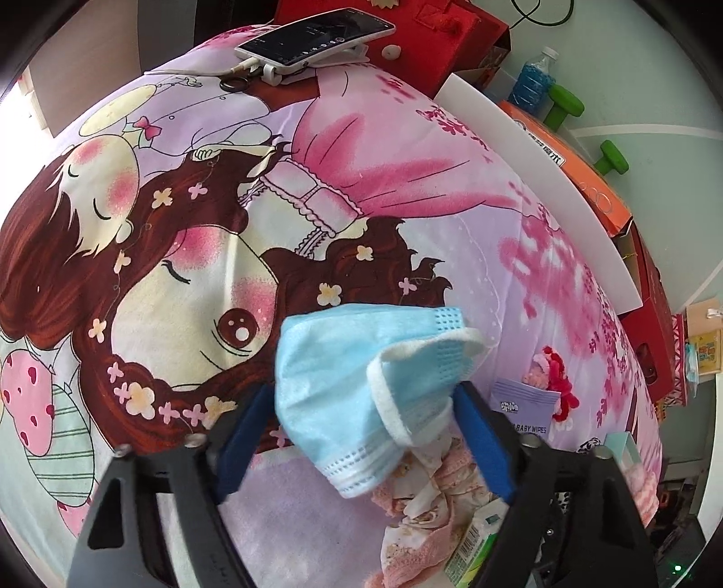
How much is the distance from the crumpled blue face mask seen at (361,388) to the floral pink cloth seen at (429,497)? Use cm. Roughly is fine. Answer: Close to 6 centimeters.
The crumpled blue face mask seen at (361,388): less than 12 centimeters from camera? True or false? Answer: True
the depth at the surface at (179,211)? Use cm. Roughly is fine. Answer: 11 centimeters.
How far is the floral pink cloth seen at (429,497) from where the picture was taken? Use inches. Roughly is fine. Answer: It's roughly 4 inches from the lens.
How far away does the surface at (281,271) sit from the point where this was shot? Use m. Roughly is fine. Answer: About 0.13 meters from the camera.
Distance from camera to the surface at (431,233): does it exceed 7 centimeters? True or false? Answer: True
